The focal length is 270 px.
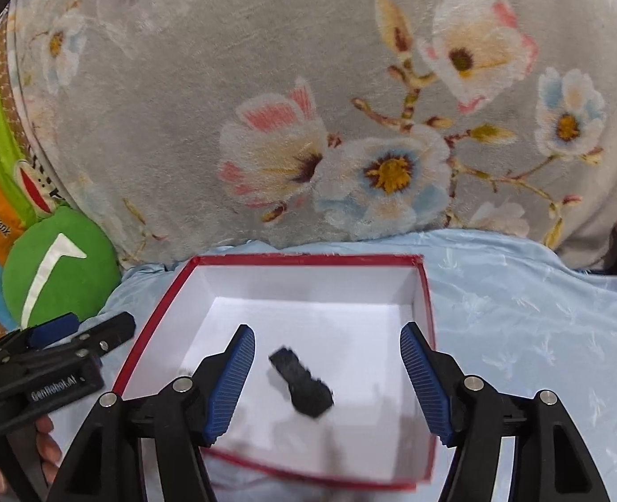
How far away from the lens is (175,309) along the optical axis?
0.35 meters

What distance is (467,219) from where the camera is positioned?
0.42m

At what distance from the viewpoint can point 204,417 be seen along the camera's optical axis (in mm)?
64

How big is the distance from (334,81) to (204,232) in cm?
35.6

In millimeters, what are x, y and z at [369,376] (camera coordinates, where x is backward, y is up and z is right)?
(-292, -146, 70)

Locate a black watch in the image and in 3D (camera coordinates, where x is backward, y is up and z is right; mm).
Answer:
[300,379], at (-277, -139, -11)

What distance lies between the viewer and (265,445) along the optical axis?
0.25 metres

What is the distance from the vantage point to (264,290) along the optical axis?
0.40m

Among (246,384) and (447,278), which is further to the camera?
(447,278)

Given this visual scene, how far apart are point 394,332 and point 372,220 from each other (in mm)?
191

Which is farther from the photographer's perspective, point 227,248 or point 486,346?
point 227,248

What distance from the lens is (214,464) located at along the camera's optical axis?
0.750ft

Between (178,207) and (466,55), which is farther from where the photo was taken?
(178,207)

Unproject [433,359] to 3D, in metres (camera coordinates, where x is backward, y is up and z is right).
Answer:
(-0.082, -0.037, 0.042)

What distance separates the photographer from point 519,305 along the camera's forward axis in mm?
311

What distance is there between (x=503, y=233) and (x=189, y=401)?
52.3cm

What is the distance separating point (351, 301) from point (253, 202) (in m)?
0.22

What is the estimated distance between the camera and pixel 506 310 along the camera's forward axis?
1.024ft
